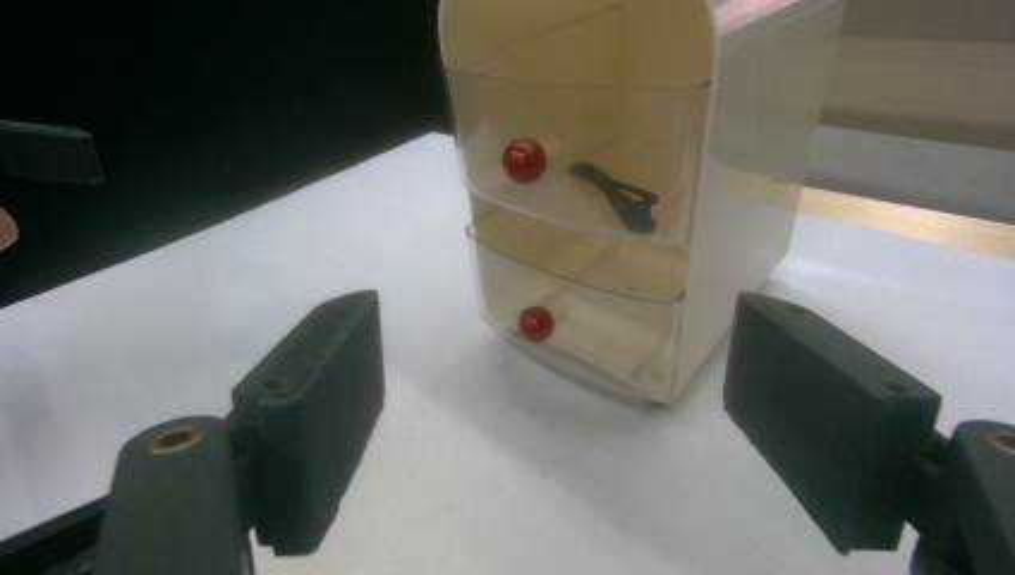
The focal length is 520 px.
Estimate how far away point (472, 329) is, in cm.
34.1
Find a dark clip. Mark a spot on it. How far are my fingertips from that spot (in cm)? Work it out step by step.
Where the fingertips would meet: at (547, 318), depth ≈ 11.2 cm
Dark clip: at (616, 190), depth ≈ 19.5 cm
Forward = object depth - fingertip depth = 19.5 - 11.2 = 8.3 cm
Right of the fingertips ≈ 3.2 cm
Down from the fingertips ≈ -4.3 cm
Total distance = √(forward² + right² + down²) = √(8.3² + 3.2² + (-4.3)²) = 9.9 cm
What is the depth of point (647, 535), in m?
0.216
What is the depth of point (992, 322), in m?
0.293
